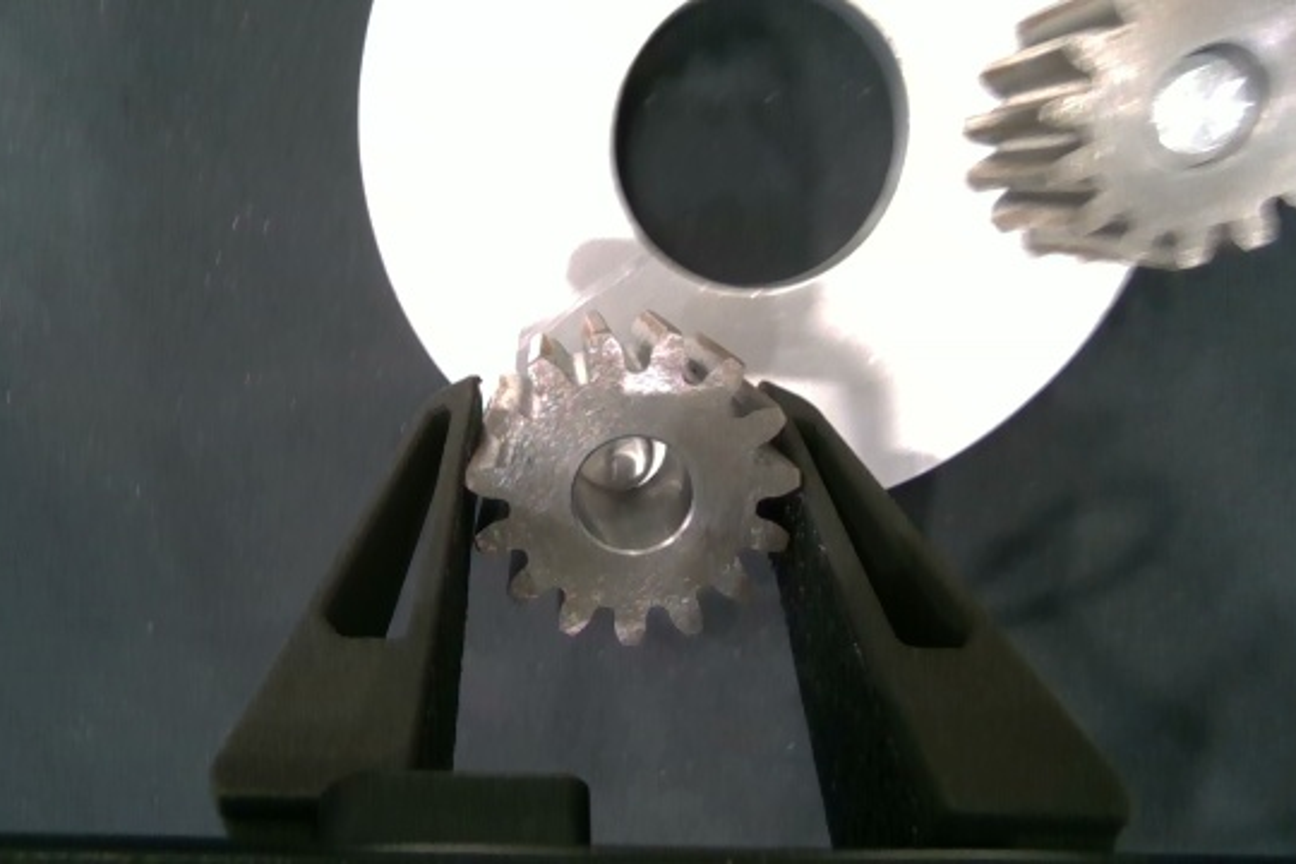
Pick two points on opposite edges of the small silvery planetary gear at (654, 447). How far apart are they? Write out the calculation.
Physical size ~ 4.2 cm
Endpoints: (511, 591), (739, 363)
Apparent size = sqrt((739 - 511)**2 + (591 - 363)**2) = 322 px
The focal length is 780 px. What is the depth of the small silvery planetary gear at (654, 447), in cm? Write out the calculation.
Depth = focal length * physical size / apparent size = 780 * 4.2 / 322 = 10.2 cm
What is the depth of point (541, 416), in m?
0.097
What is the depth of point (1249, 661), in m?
0.167
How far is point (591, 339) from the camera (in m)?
0.096
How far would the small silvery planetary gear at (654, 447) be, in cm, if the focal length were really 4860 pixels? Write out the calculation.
Depth = focal length * physical size / apparent size = 4860 * 4.2 / 322 = 63.4 cm
